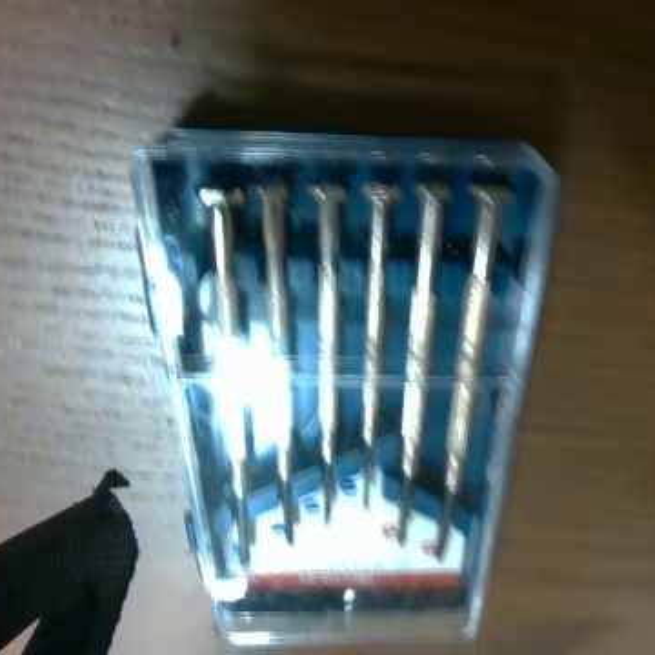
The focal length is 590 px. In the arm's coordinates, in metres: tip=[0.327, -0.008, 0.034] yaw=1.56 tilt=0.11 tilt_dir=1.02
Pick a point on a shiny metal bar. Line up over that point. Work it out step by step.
Shiny metal bar: at (433, 193)
Spot straight below the gripper: (392, 394)
Offset right in the picture ~ 0.008 m
Offset up in the picture ~ 0.046 m
Picture right, in the arm's axes = (cos(yaw), sin(yaw)) = (cos(1.56), sin(1.56)) = (0.011, 1.000)
Picture up, in the arm's axes = (-sin(yaw), cos(yaw)) = (-1.000, 0.011)
Move = offset right * picture right + offset up * picture up = 0.008 * (0.011, 1.000) + 0.046 * (-1.000, 0.011) = (-0.046, 0.009) m
New position = tip + move = (0.327, -0.008) + (-0.046, 0.009) = (0.281, 0.001) m
Length of the move = sqrt((-0.046)**2 + 0.009**2) = 0.047 m
Lined up already (within 0.02 m)? 0.047 >= 0.02, so no
